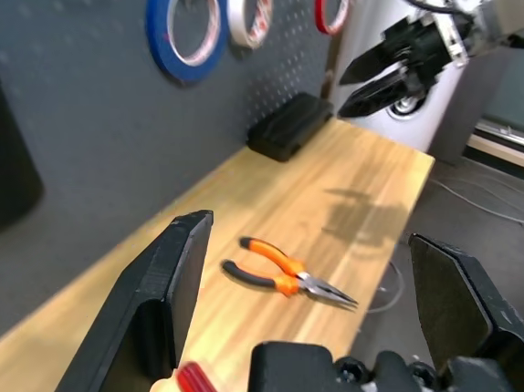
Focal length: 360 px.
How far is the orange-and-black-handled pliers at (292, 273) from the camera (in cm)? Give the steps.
True size: about 4.6 cm
Endpoints: (285, 295), (297, 260)
Size in pixels = sqrt((297 - 285)^2 + (295 - 260)^2) = 37 px
Distance from the camera = focal length * true size / size in pixels = 360 * 4.6 / 37 = 44.8 cm
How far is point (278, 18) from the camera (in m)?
0.54
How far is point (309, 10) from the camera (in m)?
0.62
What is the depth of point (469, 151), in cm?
179.1
